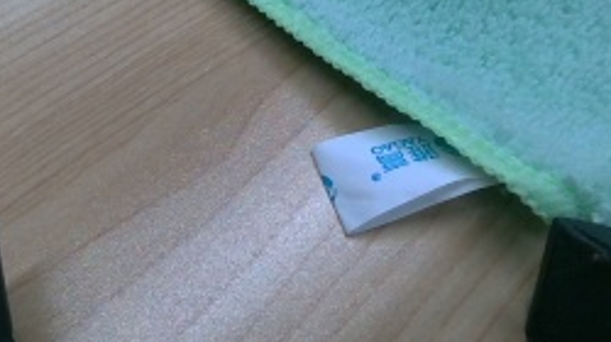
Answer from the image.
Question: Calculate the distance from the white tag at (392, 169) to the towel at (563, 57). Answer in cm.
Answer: roughly 5.1cm

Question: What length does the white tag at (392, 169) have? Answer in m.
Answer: roughly 0.026m

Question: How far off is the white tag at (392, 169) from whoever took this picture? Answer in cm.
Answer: roughly 10.4cm

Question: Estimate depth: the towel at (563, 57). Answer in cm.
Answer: roughly 11.7cm

